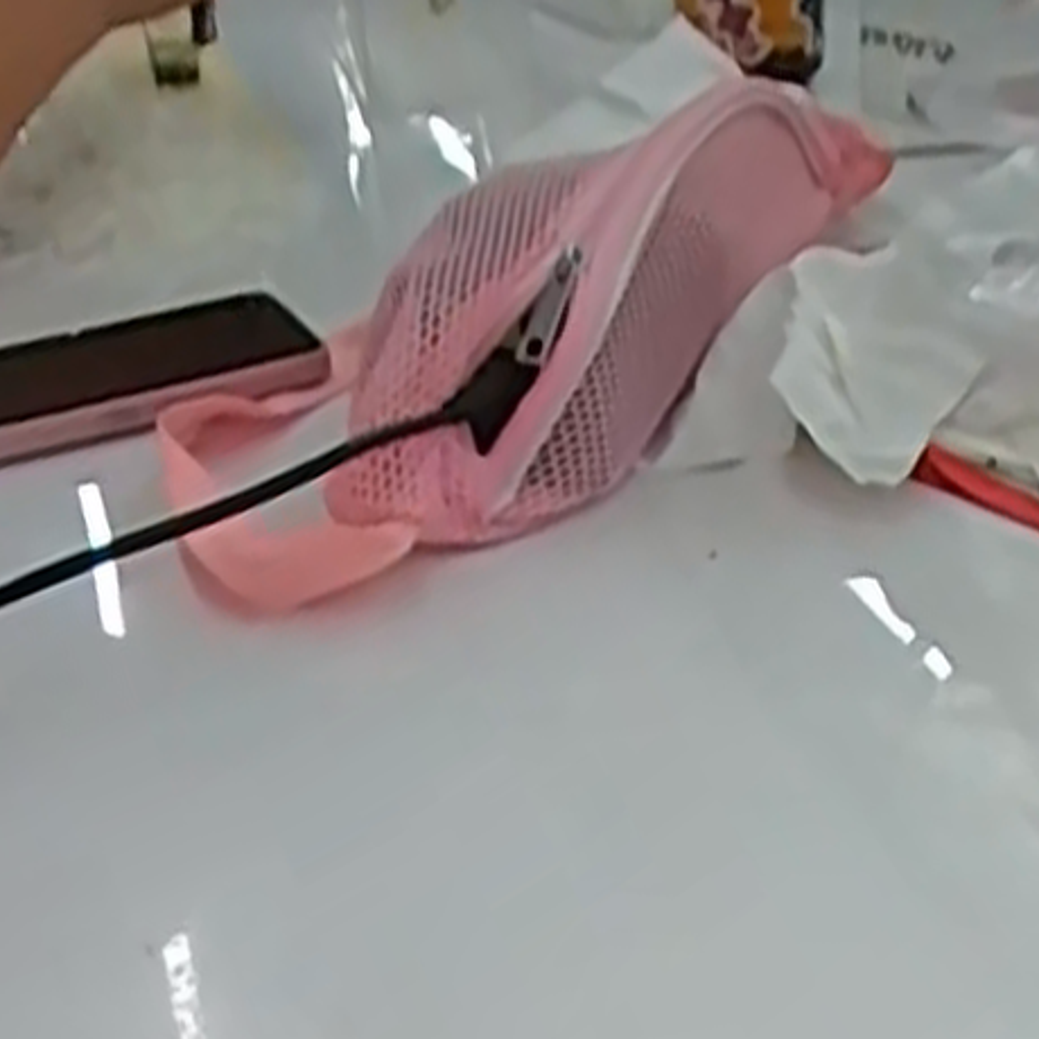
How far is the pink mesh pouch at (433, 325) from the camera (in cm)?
55.1
